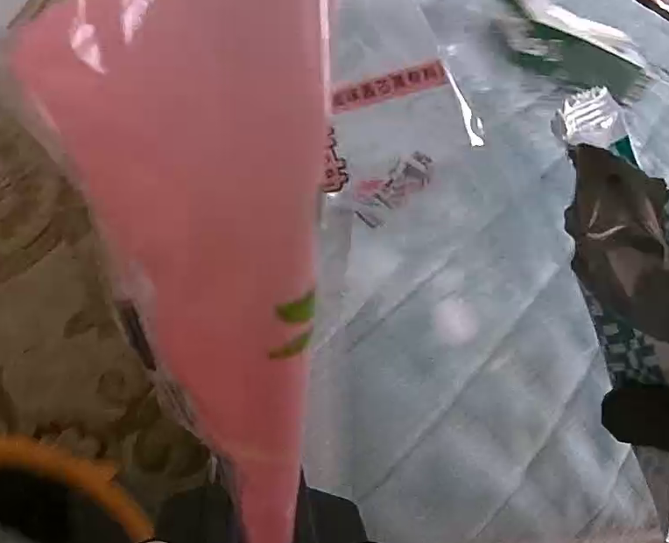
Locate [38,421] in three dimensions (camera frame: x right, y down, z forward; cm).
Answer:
(-34.6, 17.6, 54.8)

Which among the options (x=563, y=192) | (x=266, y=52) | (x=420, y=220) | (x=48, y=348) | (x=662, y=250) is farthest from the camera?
(x=48, y=348)

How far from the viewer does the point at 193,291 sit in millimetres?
73

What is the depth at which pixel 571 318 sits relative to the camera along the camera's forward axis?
0.739ft

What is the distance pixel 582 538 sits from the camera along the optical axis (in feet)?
0.574

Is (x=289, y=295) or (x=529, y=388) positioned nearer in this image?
(x=289, y=295)

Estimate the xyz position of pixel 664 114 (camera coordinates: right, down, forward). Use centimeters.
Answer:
(30.5, -14.7, 41.0)

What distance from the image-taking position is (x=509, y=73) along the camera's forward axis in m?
0.334

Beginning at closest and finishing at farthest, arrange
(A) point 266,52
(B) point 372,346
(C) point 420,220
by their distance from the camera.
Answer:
(A) point 266,52, (B) point 372,346, (C) point 420,220

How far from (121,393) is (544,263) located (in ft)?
1.731

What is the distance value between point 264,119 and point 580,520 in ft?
0.616

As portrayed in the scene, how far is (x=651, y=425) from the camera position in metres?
0.113

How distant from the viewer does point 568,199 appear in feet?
0.900

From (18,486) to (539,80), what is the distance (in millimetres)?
487

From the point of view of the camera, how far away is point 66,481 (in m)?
0.315

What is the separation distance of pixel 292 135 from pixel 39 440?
61.3cm

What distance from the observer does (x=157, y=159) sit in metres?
0.071

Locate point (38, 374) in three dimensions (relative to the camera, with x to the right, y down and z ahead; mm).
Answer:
(-361, 123, 580)

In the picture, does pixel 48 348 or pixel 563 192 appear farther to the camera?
pixel 48 348

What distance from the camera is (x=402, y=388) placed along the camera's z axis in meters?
0.183

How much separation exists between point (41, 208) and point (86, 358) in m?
0.262

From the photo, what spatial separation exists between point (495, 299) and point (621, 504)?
10.2 cm
